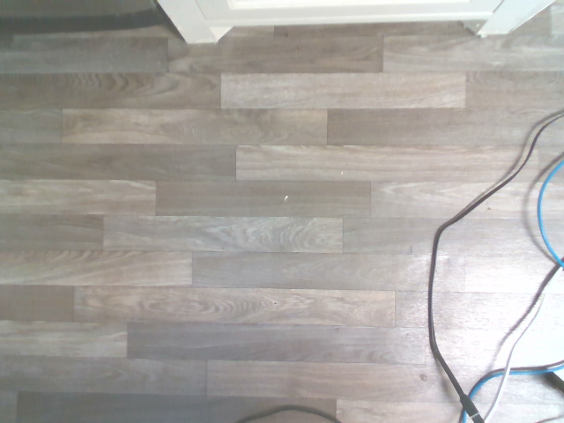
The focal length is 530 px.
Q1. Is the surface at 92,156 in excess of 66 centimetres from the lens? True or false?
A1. true

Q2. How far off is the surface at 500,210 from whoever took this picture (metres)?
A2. about 0.980 metres

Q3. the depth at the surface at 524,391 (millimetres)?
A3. about 980 millimetres

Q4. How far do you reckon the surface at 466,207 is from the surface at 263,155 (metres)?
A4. about 0.386 metres

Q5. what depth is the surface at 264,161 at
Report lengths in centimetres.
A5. about 99.8 centimetres

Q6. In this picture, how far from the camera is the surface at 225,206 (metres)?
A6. about 1.001 metres

